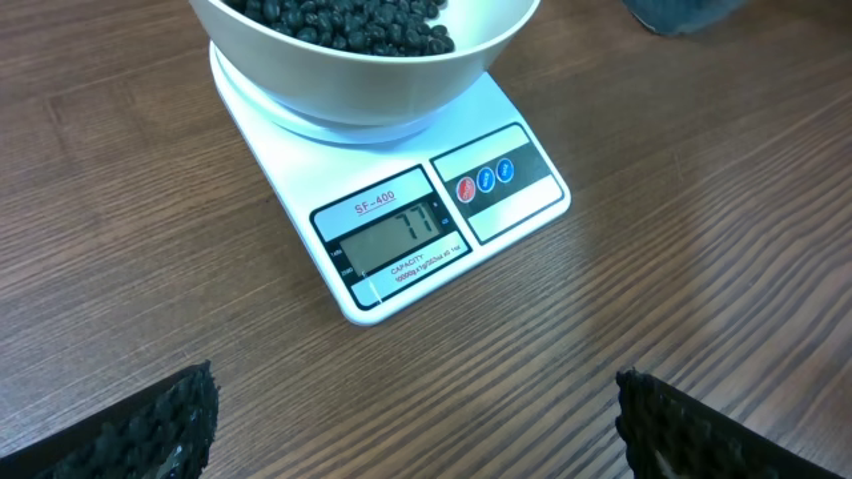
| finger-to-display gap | 13.5 cm. |
